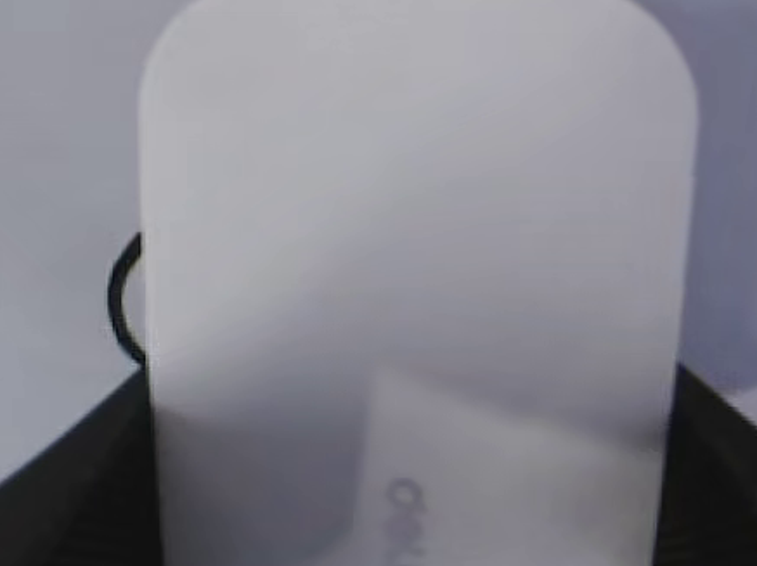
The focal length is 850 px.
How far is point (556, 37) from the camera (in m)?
0.089
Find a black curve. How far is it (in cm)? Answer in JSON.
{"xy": [115, 298], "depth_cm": 14.0}
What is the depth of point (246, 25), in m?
0.090
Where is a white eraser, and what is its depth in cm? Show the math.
Pixel: (409, 243)
Edges: (146, 325), (679, 325)
Span in pixels = 679 − 146 = 533 px
Physical span ≈ 6.1 cm
Distance = focal length × physical span / span in pixels = 850 × 6.1 / 533 = 9.7 cm
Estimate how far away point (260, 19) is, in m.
0.090
